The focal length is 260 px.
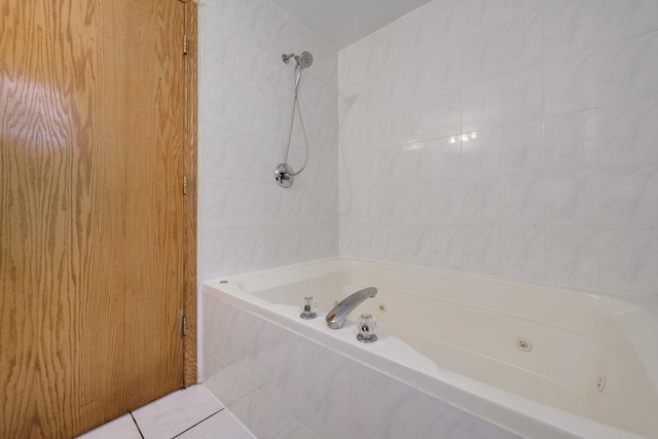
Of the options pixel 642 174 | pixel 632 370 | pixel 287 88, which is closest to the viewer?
pixel 632 370

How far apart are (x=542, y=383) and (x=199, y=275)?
1.55 m

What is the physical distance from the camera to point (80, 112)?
3.11 feet

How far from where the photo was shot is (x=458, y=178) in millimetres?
1432

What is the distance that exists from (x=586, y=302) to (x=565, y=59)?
3.45 feet

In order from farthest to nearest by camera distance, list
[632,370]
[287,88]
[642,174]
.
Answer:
[287,88]
[642,174]
[632,370]

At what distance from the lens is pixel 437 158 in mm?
1500

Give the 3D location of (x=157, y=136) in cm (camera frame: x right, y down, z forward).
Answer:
(-75, -37, 114)

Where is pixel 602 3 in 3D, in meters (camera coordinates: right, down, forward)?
(1.13, -0.89, 1.07)

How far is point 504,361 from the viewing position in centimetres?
116

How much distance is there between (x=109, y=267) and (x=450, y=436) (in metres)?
1.24

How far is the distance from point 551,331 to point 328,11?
204 centimetres

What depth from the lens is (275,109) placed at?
1.54 m

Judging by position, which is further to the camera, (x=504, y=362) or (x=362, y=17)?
(x=362, y=17)

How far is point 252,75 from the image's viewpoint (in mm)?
1434

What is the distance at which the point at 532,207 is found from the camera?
4.01ft

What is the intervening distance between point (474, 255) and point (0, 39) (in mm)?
2042

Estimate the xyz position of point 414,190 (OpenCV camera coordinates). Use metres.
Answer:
(0.53, -0.18, 1.60)

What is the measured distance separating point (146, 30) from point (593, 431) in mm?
1801

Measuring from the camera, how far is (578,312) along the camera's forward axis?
3.51 feet

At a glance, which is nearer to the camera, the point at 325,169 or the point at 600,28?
the point at 600,28

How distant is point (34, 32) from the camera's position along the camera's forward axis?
86 cm

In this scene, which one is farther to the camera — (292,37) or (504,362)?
(292,37)
